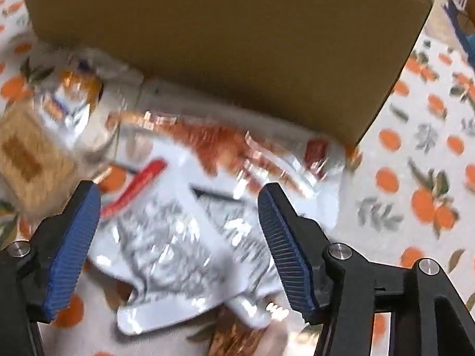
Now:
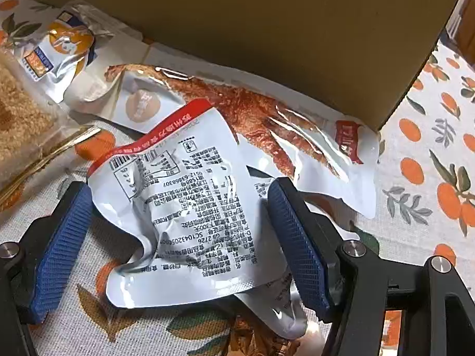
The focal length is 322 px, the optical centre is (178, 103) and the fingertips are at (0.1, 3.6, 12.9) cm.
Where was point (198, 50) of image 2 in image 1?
[190, 81]
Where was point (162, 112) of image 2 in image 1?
[154, 152]
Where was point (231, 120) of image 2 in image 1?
[210, 154]
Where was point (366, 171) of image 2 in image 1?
[330, 188]
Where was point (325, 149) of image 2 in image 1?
[291, 172]
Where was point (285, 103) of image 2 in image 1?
[260, 130]
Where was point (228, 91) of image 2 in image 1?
[207, 129]
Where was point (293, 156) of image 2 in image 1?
[263, 181]
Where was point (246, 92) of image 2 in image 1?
[223, 129]
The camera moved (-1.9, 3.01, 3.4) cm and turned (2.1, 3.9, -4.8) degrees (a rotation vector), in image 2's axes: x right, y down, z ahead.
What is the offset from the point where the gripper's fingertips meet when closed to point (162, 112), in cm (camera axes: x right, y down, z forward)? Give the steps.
In image 1: (154, 152)
Lens distortion: small
With the camera's turn undone = (154, 152) rotated by (-2.1, -3.9, 4.8) degrees = (127, 161)
Disparity in y = 161 - 112 = 49 px
Pixels from centre = 161 - 103 = 58 px
Depth = (focal length × move down - pixels from centre × move ahead) / disparity = (322 × 3.01 - 58 × 3.4) / 49 = (969.22 - 197.2) / 49 = 772.02 / 49 = 15.8 cm
Right of the camera = (x - centre x) × depth / focal length = (162 - 178) × 15.8 / 322 = -0.8 cm
Down from the camera = (y - centre y) × depth / focal length = (112 - 103) × 15.8 / 322 = 0.4 cm
Offset = (right, down, depth) - fingertips = (-0.8, 0.4, 15.8) - (0.1, 3.6, 12.9) = (-0.9, -3.2, 2.9) cm
If I closed now, would that point be between the fingertips? no
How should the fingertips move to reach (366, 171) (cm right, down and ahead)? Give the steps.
In image 1: (330, 188)
Lens distortion: too large to triangulate
Depth ≈ 14.0 cm
Right of the camera ≈ 9.5 cm
Down from the camera ≈ 3.4 cm
Offset = (right, down, depth) - fingertips = (9.5, 3.4, 14.0) - (0.1, 3.6, 12.9) = (9.4, -0.2, 1.1) cm
If I closed now, would that point be between the fingertips? no
